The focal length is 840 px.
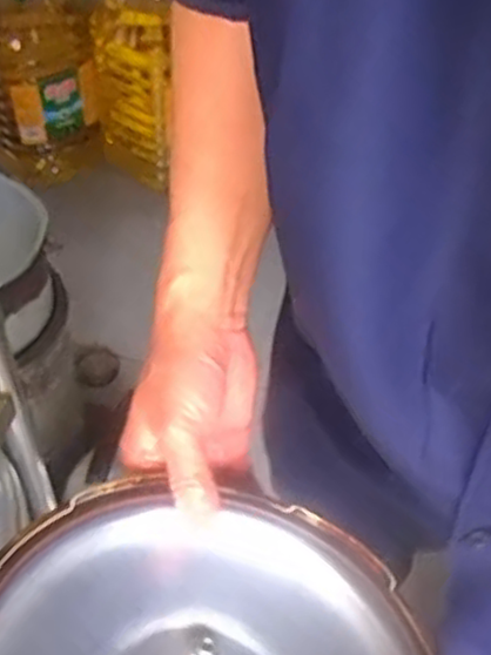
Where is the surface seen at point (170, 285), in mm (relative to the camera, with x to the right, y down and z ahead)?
(-43, -23, 490)

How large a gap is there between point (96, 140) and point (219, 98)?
150.7cm

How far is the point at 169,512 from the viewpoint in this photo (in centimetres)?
48.2

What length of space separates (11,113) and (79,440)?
776mm

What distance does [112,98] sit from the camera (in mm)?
1889

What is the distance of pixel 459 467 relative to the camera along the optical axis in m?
0.41

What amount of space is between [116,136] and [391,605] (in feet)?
5.31

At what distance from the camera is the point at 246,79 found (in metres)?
0.47

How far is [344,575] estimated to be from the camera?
48.9cm

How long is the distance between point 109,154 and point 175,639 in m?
1.62

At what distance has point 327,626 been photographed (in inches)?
18.73

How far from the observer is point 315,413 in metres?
0.53

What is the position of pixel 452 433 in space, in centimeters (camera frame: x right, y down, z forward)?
(9.8, 5.1, 39.2)

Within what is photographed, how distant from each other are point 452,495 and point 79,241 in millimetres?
1607

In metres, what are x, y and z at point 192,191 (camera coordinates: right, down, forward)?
(-0.030, -0.075, 0.486)

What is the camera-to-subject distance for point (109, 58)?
1.85 meters

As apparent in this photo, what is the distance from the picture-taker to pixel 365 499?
529 millimetres

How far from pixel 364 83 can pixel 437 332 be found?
0.374ft
